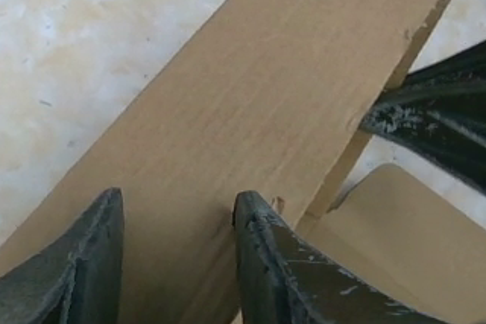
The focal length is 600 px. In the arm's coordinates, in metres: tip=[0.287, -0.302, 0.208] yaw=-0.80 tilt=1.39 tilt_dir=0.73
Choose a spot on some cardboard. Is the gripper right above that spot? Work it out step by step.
Cardboard: pixel (257, 107)
Where the gripper would land: (183, 212)
Offset right in the image ≈ 0.022 m
Offset up in the image ≈ 0.034 m
Image right, in the arm's axes = (cos(yaw), sin(yaw)) = (cos(-0.80), sin(-0.80)) = (0.697, -0.717)
Image up, in the arm's axes = (-sin(yaw), cos(yaw)) = (0.717, 0.697)
Move = offset right × image right + offset up × image up = 0.022 × (0.697, -0.717) + 0.034 × (0.717, 0.697) = (0.040, 0.008) m
Target = tip + move = (0.287, -0.302) + (0.040, 0.008) = (0.327, -0.294) m
Length of the move = √(0.040² + 0.008²) = 0.041 m
Lined up (within 0.02 m)? 0.041 ≥ 0.02, so no
